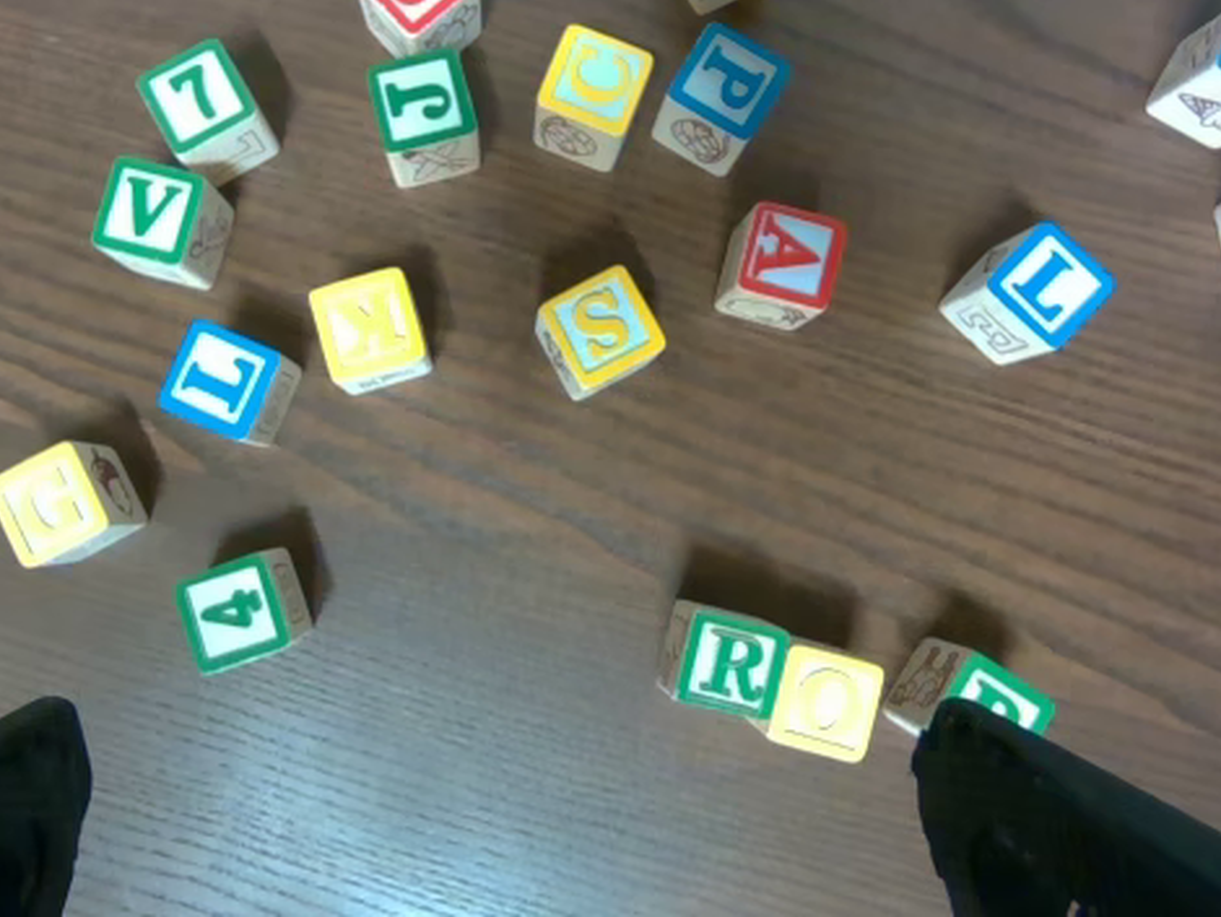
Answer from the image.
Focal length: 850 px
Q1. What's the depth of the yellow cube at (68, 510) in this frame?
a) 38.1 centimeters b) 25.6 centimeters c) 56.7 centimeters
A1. b

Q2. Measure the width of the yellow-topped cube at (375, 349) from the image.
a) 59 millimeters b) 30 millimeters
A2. b

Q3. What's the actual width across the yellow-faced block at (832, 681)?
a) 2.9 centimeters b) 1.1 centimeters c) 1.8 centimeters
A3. a

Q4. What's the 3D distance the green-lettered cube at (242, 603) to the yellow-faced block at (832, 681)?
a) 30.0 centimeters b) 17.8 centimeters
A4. b

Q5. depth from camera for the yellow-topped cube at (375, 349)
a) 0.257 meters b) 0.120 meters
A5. a

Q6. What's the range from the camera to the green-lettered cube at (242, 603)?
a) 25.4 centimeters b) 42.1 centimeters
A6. a

